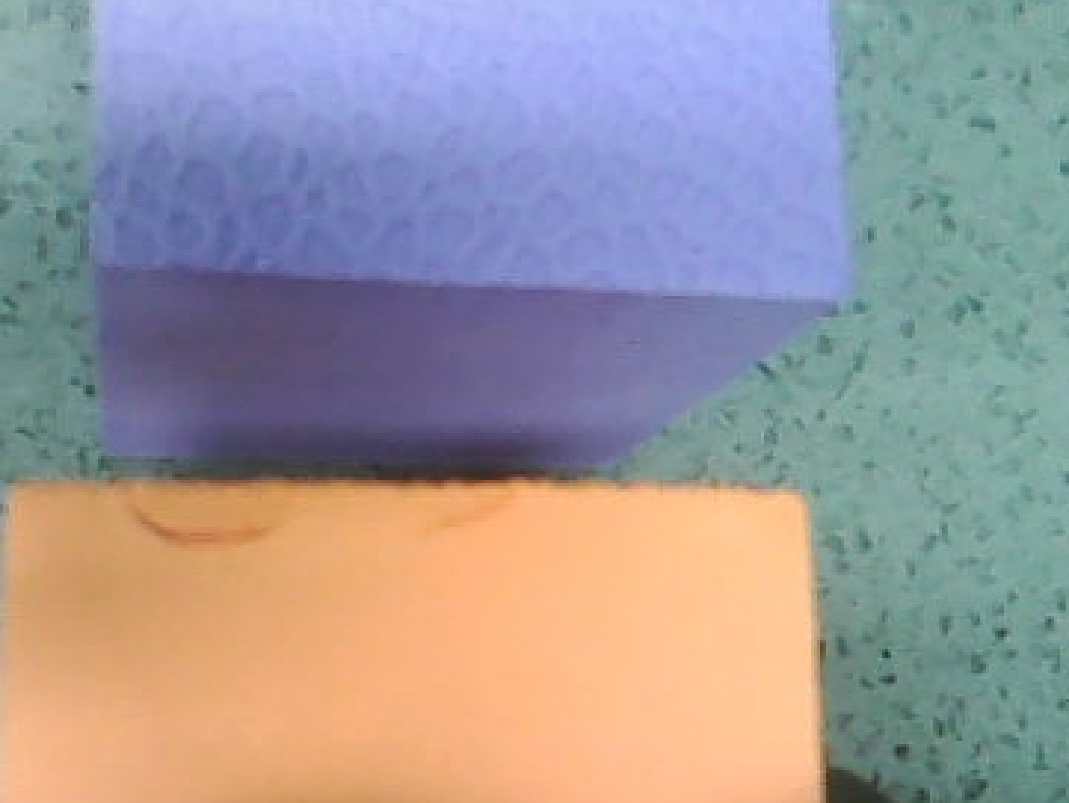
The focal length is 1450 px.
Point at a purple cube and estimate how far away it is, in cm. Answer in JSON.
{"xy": [469, 167], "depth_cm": 11.3}
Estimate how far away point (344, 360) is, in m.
0.13
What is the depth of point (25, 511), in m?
0.10
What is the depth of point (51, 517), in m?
0.10
